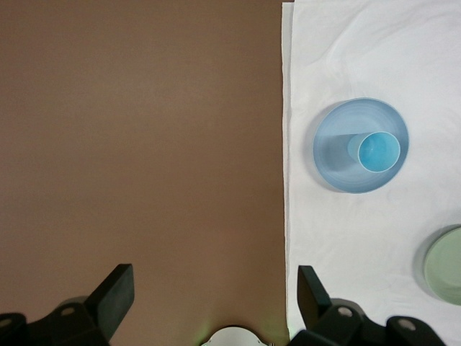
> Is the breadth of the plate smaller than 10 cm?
No.
